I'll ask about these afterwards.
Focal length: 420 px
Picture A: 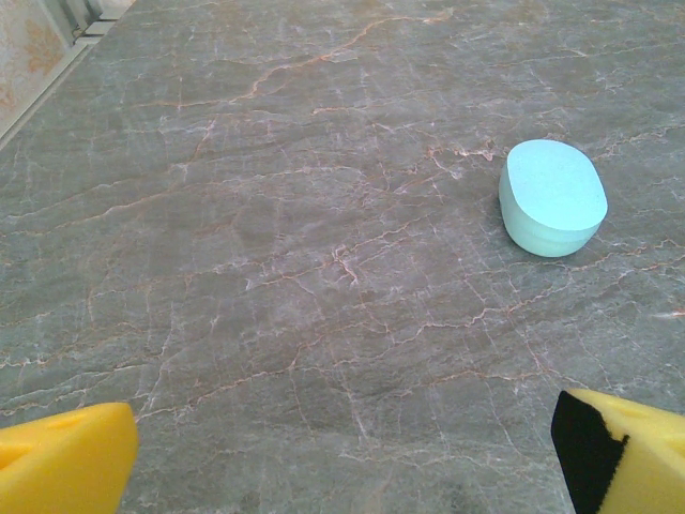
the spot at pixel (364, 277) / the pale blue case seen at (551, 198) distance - 8.9 centimetres.
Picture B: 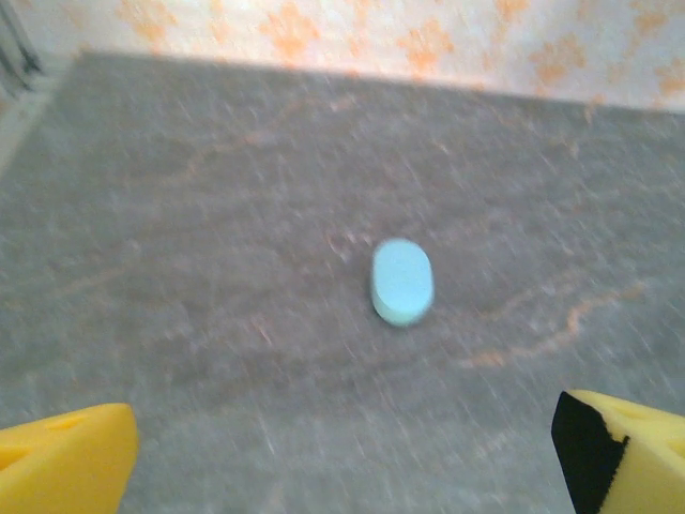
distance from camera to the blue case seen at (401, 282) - 28.4 centimetres.
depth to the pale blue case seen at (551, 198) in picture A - 18.2 centimetres.
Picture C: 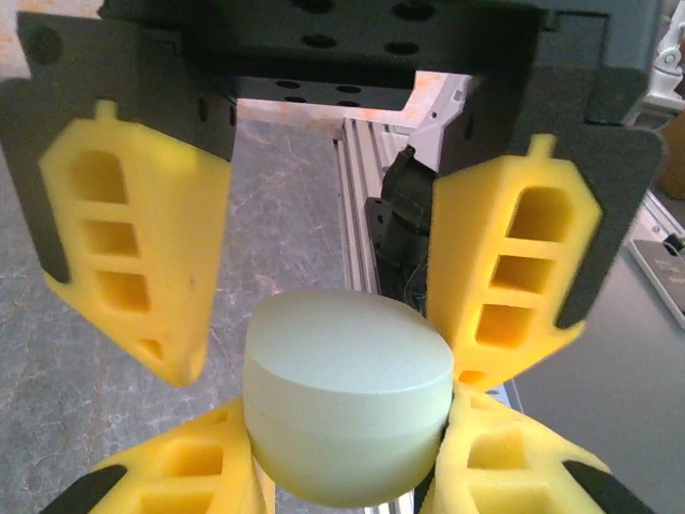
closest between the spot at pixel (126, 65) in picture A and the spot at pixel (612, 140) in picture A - The spot at pixel (612, 140) in picture A.
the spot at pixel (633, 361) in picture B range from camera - 29.5 centimetres.
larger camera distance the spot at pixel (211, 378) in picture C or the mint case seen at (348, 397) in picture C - The spot at pixel (211, 378) in picture C.
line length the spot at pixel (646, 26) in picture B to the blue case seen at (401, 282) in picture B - 38.6 centimetres.
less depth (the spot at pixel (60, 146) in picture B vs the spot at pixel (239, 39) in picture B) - The spot at pixel (60, 146) in picture B.
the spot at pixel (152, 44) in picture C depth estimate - 7.6 centimetres.
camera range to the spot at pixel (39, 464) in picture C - 29.4 centimetres.
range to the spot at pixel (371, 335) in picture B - 28.7 centimetres.
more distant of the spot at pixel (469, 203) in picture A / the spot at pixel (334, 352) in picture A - The spot at pixel (469, 203) in picture A.
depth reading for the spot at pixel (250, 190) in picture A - 23.0 centimetres.
